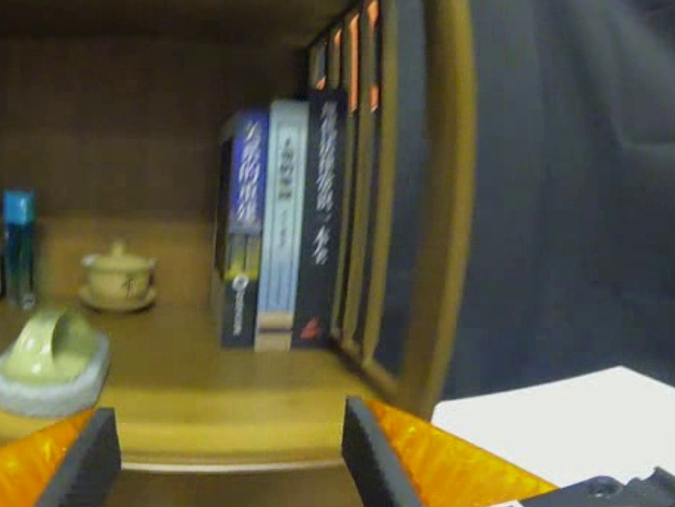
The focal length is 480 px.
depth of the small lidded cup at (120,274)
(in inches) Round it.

approximately 19 in

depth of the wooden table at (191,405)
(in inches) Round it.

approximately 12 in

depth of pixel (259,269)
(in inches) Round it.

approximately 17 in

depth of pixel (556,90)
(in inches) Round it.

approximately 42 in

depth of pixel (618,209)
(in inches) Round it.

approximately 40 in

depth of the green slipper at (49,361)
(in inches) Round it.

approximately 10 in

